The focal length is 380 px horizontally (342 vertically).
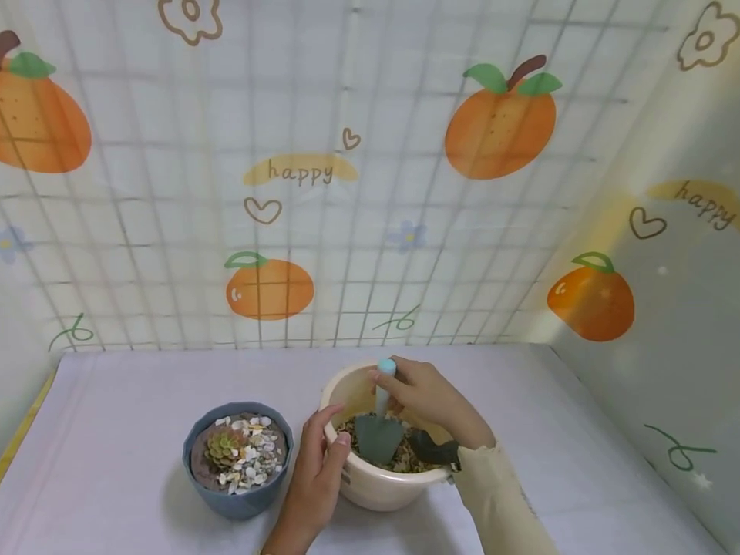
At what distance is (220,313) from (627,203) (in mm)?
711

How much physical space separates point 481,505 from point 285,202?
1.552ft

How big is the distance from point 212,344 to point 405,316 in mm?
399

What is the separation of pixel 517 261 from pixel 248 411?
54.0 centimetres

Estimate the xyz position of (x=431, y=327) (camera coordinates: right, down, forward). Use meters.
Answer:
(0.123, 0.115, 0.824)

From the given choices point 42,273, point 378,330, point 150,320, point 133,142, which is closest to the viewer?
point 133,142

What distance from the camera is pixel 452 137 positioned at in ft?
1.755

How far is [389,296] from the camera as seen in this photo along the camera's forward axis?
73.1 cm

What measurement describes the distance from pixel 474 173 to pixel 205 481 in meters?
0.581

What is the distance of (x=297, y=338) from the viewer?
0.773 metres

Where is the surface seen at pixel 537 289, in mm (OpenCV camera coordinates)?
(317, 27, 794)

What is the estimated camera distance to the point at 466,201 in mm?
613

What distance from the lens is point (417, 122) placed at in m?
0.516

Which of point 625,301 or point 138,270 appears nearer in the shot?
point 138,270

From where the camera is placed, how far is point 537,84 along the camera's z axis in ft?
1.694

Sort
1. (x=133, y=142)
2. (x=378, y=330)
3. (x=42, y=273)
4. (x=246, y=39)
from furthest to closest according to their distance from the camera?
(x=378, y=330) > (x=42, y=273) > (x=133, y=142) > (x=246, y=39)

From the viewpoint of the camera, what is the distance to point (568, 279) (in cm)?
78.4

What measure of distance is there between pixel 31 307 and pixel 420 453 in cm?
66.2

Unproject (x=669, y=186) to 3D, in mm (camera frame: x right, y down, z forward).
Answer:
(431, -148, 631)

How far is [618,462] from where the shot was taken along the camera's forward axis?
26.71 inches

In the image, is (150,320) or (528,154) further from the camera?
(150,320)

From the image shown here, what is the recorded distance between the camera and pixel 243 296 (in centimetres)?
65.8

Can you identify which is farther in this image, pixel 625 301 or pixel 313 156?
pixel 625 301
